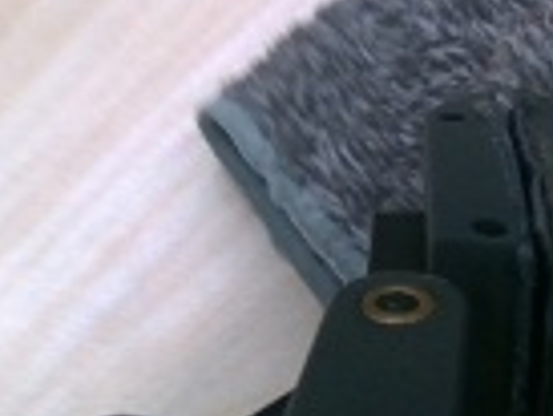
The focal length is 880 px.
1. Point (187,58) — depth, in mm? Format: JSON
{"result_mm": 185}
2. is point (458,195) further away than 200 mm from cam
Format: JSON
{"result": false}
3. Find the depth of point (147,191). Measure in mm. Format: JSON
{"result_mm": 175}
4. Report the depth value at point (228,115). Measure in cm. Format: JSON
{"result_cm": 16.6}
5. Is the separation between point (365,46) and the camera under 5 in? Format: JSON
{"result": false}
